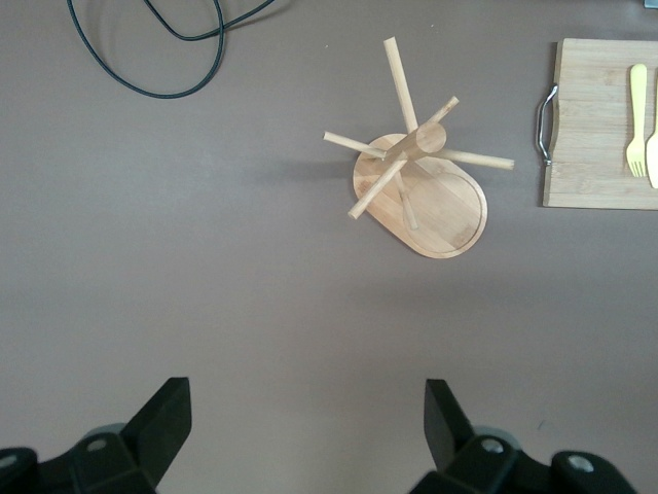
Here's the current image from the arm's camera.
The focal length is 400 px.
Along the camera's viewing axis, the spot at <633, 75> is fifty-seven centimetres out.
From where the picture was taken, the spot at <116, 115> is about fifty-eight centimetres away.
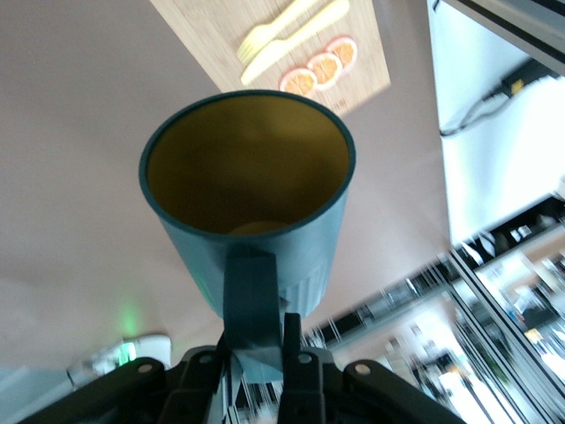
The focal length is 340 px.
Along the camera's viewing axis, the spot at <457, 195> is one hundred five centimetres out.
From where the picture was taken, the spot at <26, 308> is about seventy centimetres away.
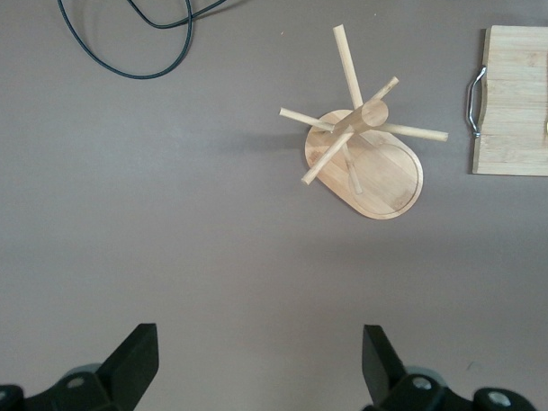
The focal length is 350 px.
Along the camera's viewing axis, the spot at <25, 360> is sixty-four centimetres out.
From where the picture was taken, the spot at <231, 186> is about sixty-one centimetres away.
